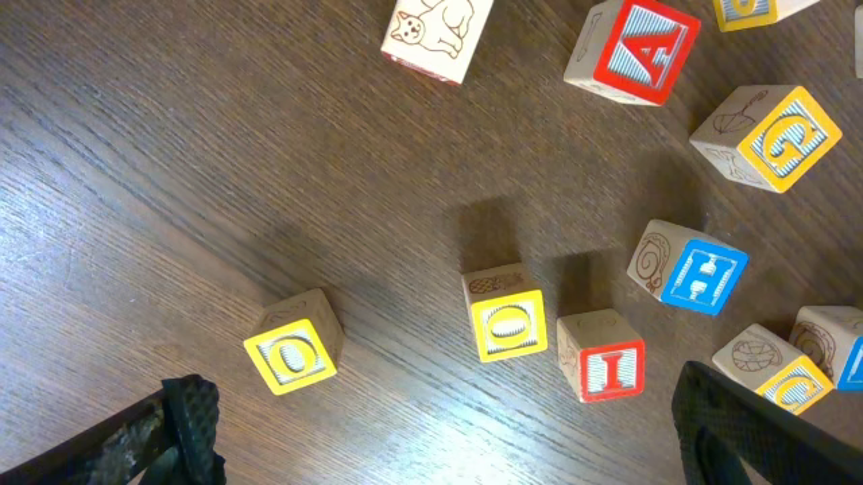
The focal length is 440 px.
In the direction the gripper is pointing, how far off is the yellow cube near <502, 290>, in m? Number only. 0.089
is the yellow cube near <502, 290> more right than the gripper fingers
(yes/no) yes
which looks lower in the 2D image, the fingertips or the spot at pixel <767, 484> the spot at pixel <767, 484>
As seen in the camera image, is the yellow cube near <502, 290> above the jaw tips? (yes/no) yes
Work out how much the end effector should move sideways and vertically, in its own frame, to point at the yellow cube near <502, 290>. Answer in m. 0.031 right, 0.028 down
